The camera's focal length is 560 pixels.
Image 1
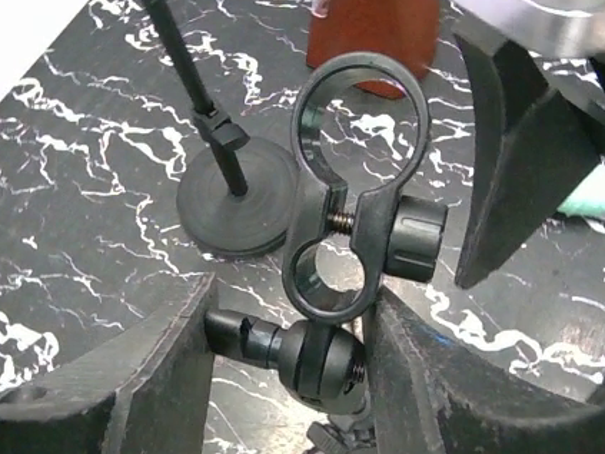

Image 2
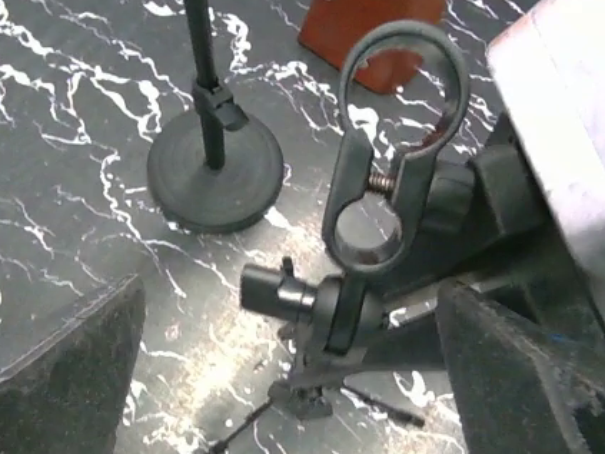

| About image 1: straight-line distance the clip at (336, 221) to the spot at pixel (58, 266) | 42.5cm |
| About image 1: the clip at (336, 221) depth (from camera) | 12.7cm |
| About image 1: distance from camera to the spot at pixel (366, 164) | 50.8cm |
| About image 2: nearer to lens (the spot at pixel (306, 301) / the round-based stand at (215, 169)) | the spot at pixel (306, 301) |
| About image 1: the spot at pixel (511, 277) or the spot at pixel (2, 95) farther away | the spot at pixel (2, 95) |
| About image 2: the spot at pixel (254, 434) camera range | 42.2cm |
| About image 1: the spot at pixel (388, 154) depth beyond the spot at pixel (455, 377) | 42.8cm |
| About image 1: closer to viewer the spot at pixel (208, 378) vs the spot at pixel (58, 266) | the spot at pixel (208, 378) |
